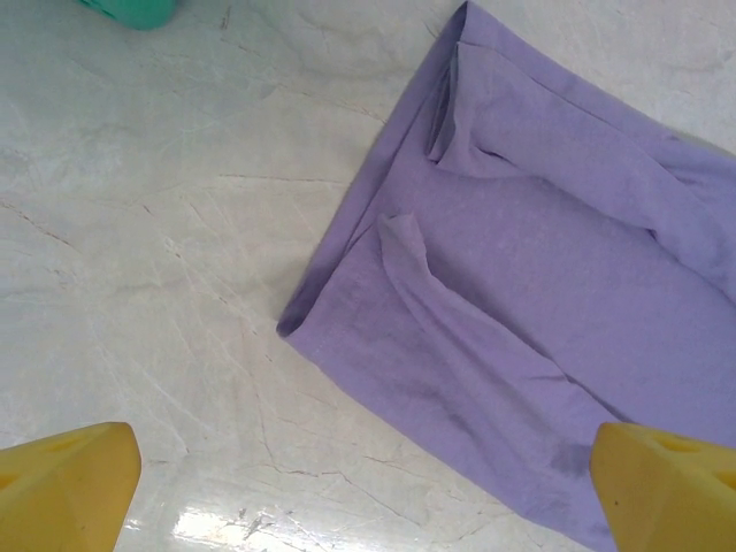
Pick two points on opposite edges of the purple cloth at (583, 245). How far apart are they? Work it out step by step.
Physical span ≈ 26.1 cm
Opposite edges: (452, 466), (656, 123)
Span in pixels = sqrt((656 - 452)^2 + (466 - 123)^2) = 399 px
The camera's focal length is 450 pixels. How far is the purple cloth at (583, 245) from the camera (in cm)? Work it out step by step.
Distance from the camera = focal length * physical span / span in pixels = 450 * 26.1 / 399 = 29.4 cm
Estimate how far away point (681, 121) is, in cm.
30.5
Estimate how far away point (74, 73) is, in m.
0.22
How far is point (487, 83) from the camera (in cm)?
24.9
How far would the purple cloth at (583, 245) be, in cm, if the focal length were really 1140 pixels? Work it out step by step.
Distance from the camera = focal length * physical span / span in pixels = 1140 * 26.1 / 399 = 74.6 cm
